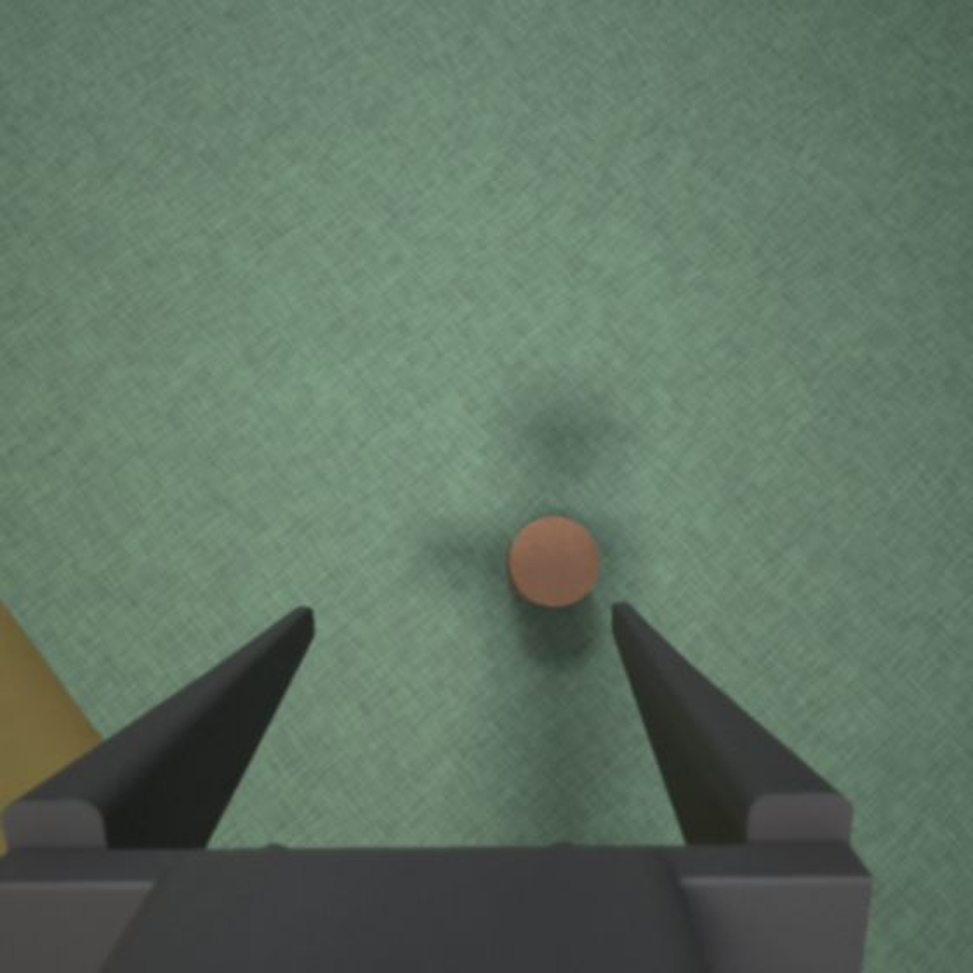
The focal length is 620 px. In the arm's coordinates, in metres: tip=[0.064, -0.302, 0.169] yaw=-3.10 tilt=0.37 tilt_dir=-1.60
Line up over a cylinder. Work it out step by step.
Cylinder: at (553, 562)
Spot straight below the gripper: (472, 607)
Offset right in the picture ≈ 0.042 m
Offset up in the picture ≈ 0.022 m
Picture right, in the arm's axes = (cos(yaw), sin(yaw)) = (cos(-3.10), sin(-3.10)) = (-0.999, -0.042)
Picture up, in the arm's axes = (-sin(yaw), cos(yaw)) = (0.042, -0.999)
Move = offset right * picture right + offset up * picture up = 0.042 * (-0.999, -0.042) + 0.022 * (0.042, -0.999) = (-0.041, -0.024) m
New position = tip + move = (0.064, -0.302) + (-0.041, -0.024) = (0.023, -0.326) m
Distance to move = sqrt((-0.041)^2 + (-0.024)^2) = 0.048 m
Lined up already (within 0.02 m)? 0.048 >= 0.02, so no
